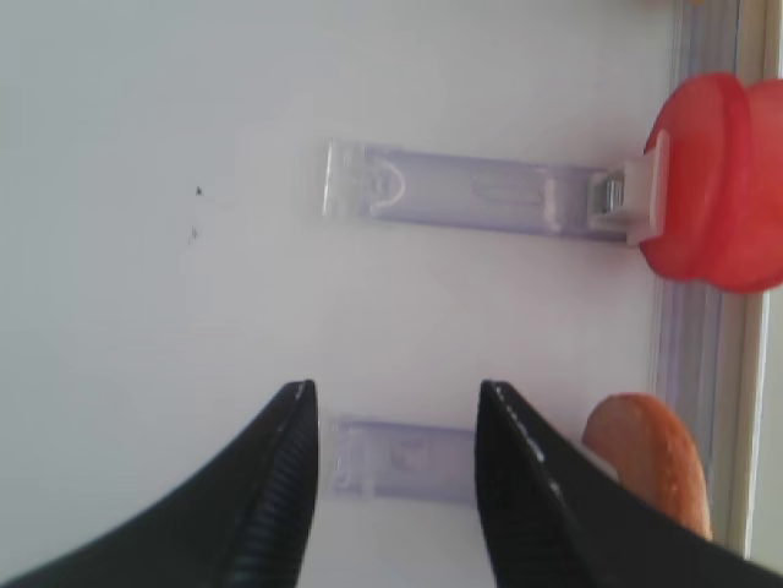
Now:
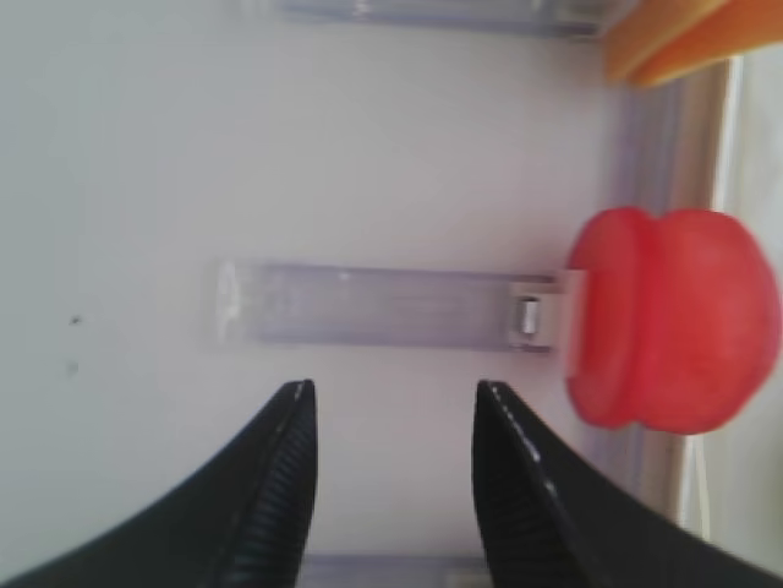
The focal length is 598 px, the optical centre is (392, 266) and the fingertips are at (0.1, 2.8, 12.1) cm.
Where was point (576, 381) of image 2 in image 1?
[658, 243]
